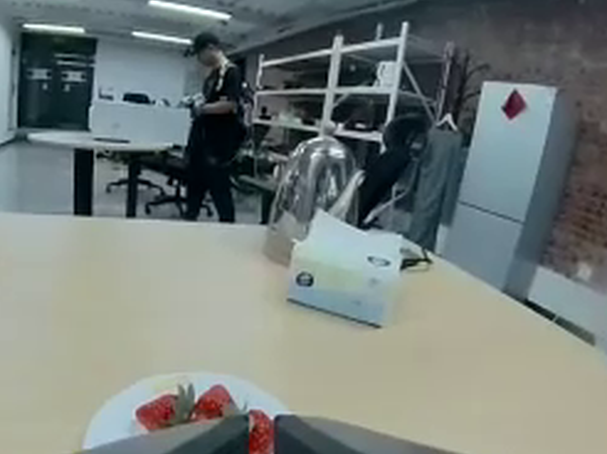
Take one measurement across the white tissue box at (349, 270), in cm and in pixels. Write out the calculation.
True span ≈ 13.1 cm
Endpoints: (292, 254), (396, 284)
Span in the image = √((396 − 292)² + (284 − 254)²) = 108 px
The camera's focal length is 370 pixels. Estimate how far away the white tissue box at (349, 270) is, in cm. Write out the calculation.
Distance = focal length × true span / span in the image = 370 × 13.1 / 108 = 44.9 cm
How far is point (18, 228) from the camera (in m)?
0.58
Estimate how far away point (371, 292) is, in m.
0.43
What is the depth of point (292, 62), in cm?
433.1
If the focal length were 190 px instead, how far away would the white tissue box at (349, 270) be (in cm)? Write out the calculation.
Distance = focal length × true span / span in the image = 190 × 13.1 / 108 = 23.0 cm
